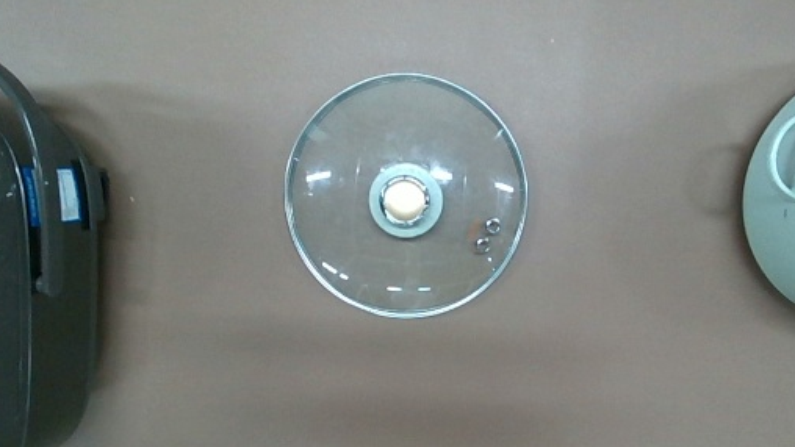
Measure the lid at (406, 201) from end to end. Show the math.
True size ≈ 24.0 cm
Endpoints: (406, 74), (406, 318)
Size in pixels = 318 − 74 = 244 px
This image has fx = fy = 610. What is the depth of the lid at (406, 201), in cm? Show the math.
Depth = focal length × true size / size in pixels = 610 × 24.0 / 244 = 60.0 cm
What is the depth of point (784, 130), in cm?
48.2
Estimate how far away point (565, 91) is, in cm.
58.8
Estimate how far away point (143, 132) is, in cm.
59.2
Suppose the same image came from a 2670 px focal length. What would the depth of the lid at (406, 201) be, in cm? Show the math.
Depth = focal length × true size / size in pixels = 2670 × 24.0 / 244 = 262.6 cm
